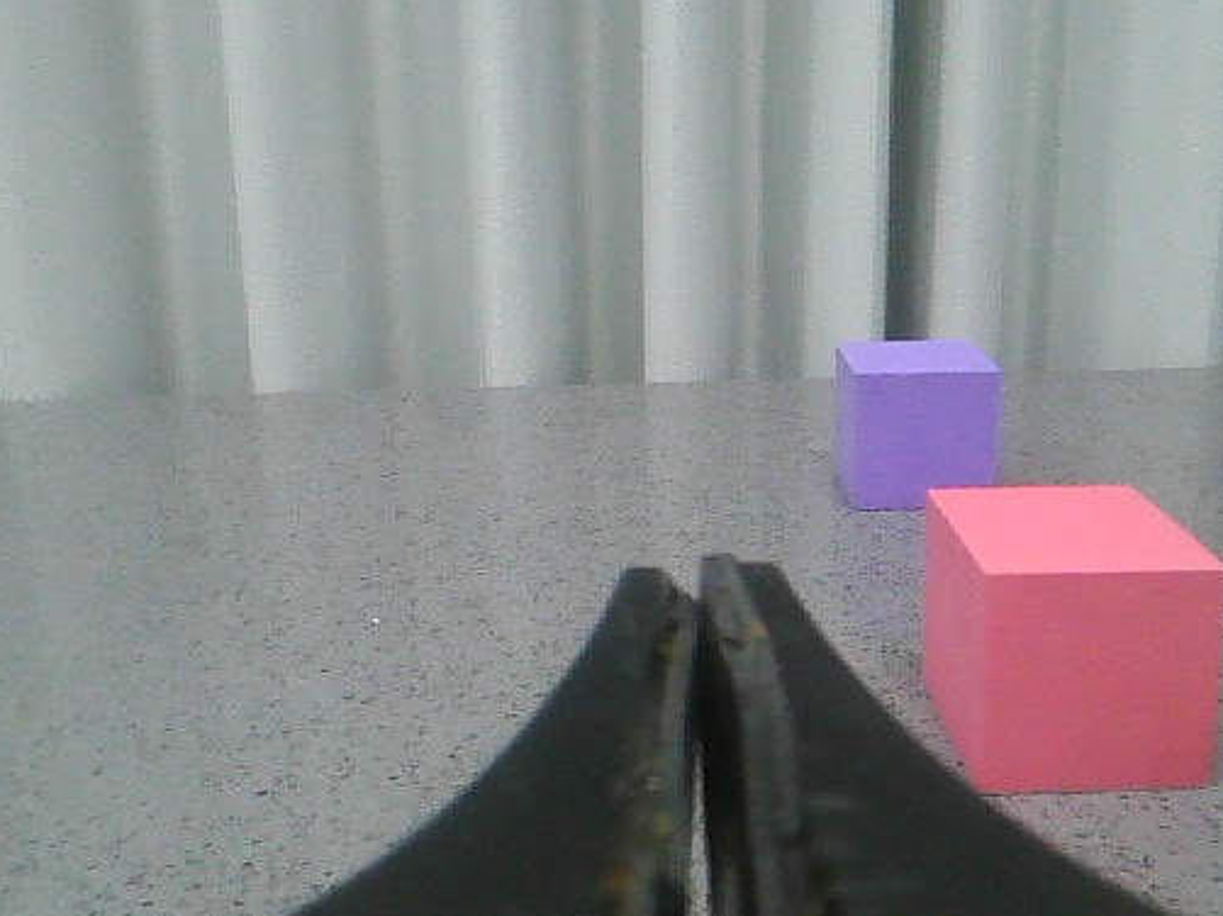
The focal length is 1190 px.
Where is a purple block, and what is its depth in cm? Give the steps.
Pixel: (917, 400)
Endpoints: (918, 342), (918, 507)
Apparent size = 507 - 342 = 165 px
Actual size: about 7.4 cm
Distance = focal length * actual size / apparent size = 1190 * 7.4 / 165 = 53.4 cm
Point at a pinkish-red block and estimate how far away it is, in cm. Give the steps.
Pixel: (1073, 602)
Endpoints: (1075, 488), (1075, 790)
Apparent size = 790 - 488 = 302 px
Actual size: about 8.1 cm
Distance = focal length * actual size / apparent size = 1190 * 8.1 / 302 = 31.9 cm
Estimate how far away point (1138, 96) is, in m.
0.713
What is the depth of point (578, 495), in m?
0.526
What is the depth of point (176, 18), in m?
0.677
